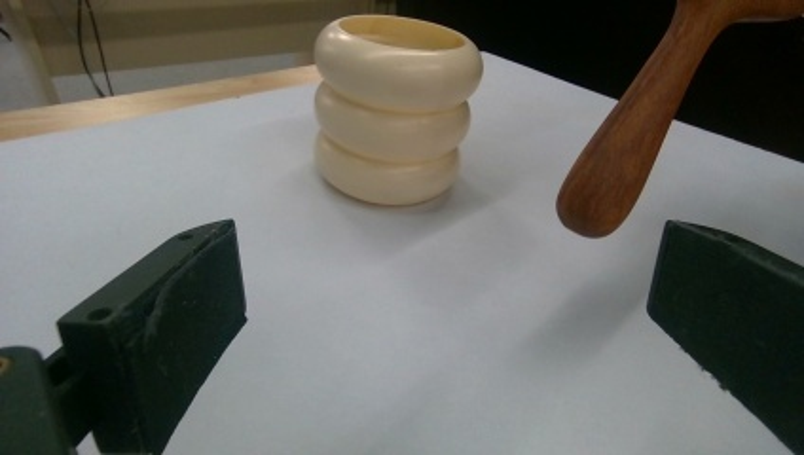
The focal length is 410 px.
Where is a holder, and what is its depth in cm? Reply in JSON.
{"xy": [397, 107], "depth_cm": 22.9}
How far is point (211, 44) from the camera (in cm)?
139.6
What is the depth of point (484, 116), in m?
0.426
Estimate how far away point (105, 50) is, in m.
1.213
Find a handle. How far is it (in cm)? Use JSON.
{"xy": [632, 133], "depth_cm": 16.4}
